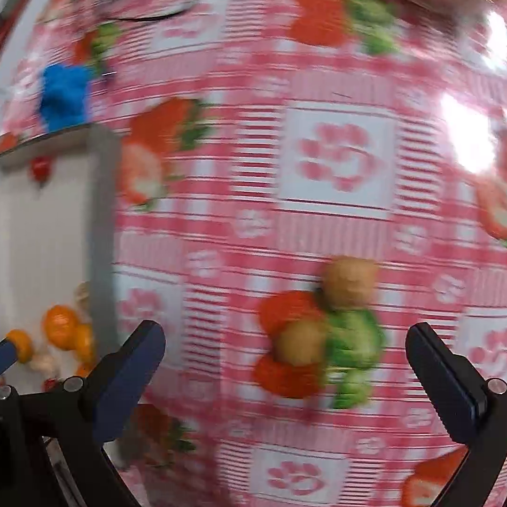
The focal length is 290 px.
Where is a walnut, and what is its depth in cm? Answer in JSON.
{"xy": [349, 280], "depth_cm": 14.7}
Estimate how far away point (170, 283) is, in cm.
18.8
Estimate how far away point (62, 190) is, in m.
0.202
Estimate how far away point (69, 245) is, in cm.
20.1
